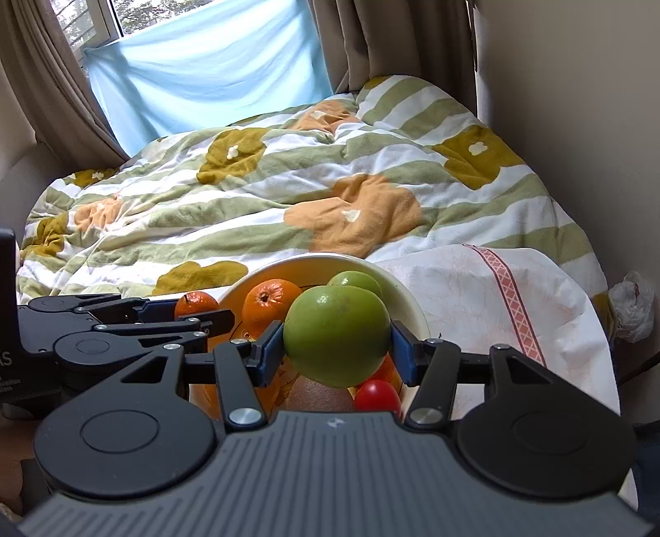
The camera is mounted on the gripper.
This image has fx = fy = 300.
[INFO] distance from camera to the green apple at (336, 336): 0.116 meters
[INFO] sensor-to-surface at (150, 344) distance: 0.136 meters
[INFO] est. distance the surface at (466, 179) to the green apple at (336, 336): 0.641 meters
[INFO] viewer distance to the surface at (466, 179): 0.644 meters
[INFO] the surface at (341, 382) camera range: 0.122 meters
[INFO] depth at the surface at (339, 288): 0.128 meters
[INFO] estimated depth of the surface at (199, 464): 0.040 meters
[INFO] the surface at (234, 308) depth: 0.278 meters
